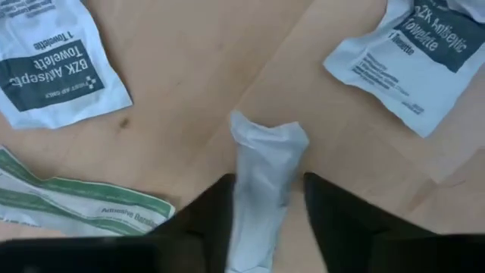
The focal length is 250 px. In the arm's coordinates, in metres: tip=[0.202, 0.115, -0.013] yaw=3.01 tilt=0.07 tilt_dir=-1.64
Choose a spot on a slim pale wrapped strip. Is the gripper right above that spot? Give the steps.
Slim pale wrapped strip: pixel (261, 178)
Spot straight below the gripper: (267, 181)
Offset right in the picture ≈ -0.003 m
Offset up in the picture ≈ 0.005 m
Picture right, in the arm's axes = (cos(yaw), sin(yaw)) = (cos(3.01), sin(3.01)) = (-0.991, 0.131)
Picture up, in the arm's axes = (-sin(yaw), cos(yaw)) = (-0.131, -0.991)
Move = offset right × picture right + offset up × picture up = -0.003 × (-0.991, 0.131) + 0.005 × (-0.131, -0.991) = (0.002, -0.005) m
Goal = tip + move = (0.202, 0.115) + (0.002, -0.005) = (0.204, 0.110) m
Distance to move = √(0.002² + (-0.005)²) = 0.005 m
Lined up (within 0.02 m)? 0.005 < 0.02, so yes
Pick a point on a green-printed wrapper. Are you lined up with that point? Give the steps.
Green-printed wrapper: pixel (76, 200)
Spot straight below the gripper: (267, 181)
Offset right in the picture ≈ -0.086 m
Offset up in the picture ≈ -0.008 m
Picture right, in the arm's axes = (cos(yaw), sin(yaw)) = (cos(3.01), sin(3.01)) = (-0.991, 0.131)
Picture up, in the arm's axes = (-sin(yaw), cos(yaw)) = (-0.131, -0.991)
Move = offset right × picture right + offset up × picture up = -0.086 × (-0.991, 0.131) + (-0.008) × (-0.131, -0.991) = (0.086, -0.003) m
Goal = tip + move = (0.202, 0.115) + (0.086, -0.003) = (0.288, 0.112) m
Distance to move = √(0.086² + (-0.003)²) = 0.086 m
Lined up (within 0.02 m)? 0.086 ≥ 0.02, so no
